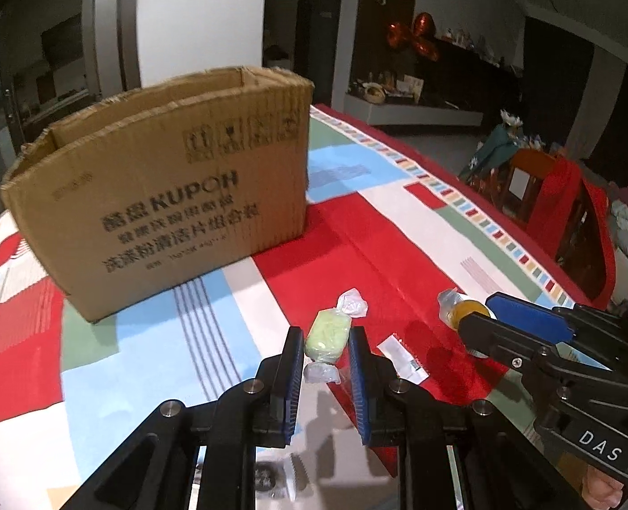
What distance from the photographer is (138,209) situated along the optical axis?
0.507ft

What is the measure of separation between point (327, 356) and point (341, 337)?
1.1 cm

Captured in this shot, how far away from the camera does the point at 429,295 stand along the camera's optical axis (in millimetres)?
229

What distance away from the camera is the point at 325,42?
2.198 metres

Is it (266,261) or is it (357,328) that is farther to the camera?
(266,261)

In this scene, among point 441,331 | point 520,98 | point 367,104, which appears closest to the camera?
point 441,331

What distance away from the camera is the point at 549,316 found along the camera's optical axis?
4.18 inches

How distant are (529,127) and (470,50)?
175.0 cm

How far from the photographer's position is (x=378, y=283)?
0.237 m

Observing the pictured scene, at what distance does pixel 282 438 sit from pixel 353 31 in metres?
2.680

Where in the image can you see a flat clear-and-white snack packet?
[403,355]

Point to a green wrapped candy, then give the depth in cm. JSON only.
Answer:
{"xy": [328, 335], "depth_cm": 11.7}

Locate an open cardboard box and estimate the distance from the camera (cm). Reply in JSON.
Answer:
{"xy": [163, 203], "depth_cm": 16.4}

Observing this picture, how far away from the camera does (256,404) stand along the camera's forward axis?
2.85 inches

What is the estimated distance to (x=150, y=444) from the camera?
52 millimetres

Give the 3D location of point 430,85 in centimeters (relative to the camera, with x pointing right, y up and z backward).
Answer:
(120.7, 182.0, -232.1)

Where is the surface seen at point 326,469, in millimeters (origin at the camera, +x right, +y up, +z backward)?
(6, -131, -130)

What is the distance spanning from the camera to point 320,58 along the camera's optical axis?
238.5 cm

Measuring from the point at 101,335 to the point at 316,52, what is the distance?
318.9cm

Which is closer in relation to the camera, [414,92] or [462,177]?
[462,177]
